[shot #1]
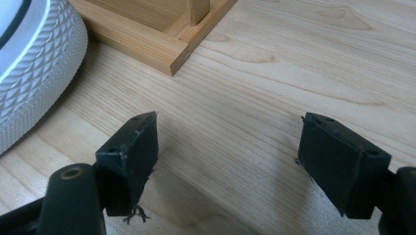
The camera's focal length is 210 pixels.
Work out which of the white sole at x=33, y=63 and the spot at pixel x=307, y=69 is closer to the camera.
the white sole at x=33, y=63
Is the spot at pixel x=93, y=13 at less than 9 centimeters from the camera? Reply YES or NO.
NO
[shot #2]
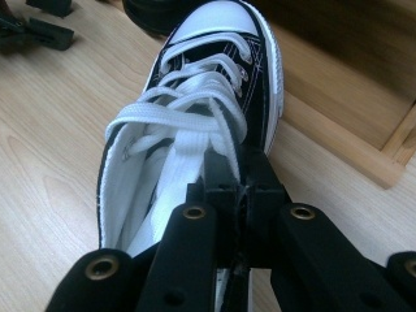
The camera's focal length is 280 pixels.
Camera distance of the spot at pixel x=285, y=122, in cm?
24.7 centimeters
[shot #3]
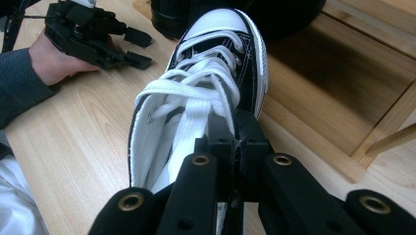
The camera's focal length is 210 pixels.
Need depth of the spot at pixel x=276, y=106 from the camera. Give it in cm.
28.8 centimeters
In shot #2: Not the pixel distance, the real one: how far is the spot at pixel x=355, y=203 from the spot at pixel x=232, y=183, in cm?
17.4 centimeters
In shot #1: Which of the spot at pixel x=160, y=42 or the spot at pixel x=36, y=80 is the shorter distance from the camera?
the spot at pixel x=36, y=80
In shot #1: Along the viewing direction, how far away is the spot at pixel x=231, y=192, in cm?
9.6 centimeters
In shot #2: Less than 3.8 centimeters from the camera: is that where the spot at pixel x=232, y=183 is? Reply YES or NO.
NO
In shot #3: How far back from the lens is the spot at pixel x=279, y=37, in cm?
33.9 centimeters
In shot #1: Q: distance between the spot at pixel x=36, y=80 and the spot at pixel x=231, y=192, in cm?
10.2 centimeters
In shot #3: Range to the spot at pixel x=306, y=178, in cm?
6.3 centimeters
